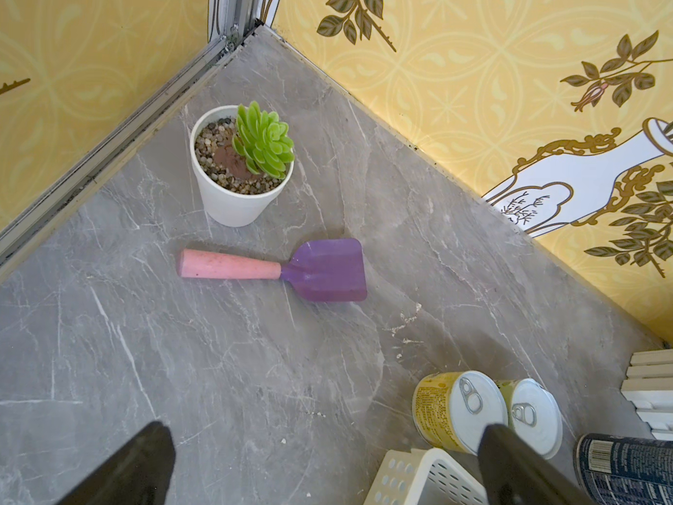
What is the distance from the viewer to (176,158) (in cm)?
35.4

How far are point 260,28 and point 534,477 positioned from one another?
56.0 centimetres

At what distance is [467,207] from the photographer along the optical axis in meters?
0.530

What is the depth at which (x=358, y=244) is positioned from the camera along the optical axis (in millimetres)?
388

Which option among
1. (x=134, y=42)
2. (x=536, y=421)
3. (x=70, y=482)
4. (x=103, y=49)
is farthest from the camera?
(x=536, y=421)

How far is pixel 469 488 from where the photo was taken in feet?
0.947

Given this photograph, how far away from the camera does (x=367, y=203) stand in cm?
44.8

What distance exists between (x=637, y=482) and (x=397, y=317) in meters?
0.316

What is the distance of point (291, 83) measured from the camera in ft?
1.512

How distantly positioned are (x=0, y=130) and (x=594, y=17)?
1.865ft

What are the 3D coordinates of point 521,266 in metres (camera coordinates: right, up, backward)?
(0.294, -0.021, -0.535)

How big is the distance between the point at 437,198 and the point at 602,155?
213 millimetres

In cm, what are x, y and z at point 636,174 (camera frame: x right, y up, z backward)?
(40.2, 9.7, -45.7)

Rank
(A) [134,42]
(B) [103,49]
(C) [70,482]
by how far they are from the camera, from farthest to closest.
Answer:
1. (A) [134,42]
2. (B) [103,49]
3. (C) [70,482]

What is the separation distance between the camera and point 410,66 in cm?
46.3

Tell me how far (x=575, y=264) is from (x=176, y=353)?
0.650 meters

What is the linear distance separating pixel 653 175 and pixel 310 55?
1.644ft

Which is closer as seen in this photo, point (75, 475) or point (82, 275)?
point (75, 475)

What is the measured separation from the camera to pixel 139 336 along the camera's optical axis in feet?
0.932

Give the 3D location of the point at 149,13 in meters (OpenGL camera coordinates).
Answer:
(-0.196, 0.233, -0.331)

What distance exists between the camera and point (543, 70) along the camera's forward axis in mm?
409
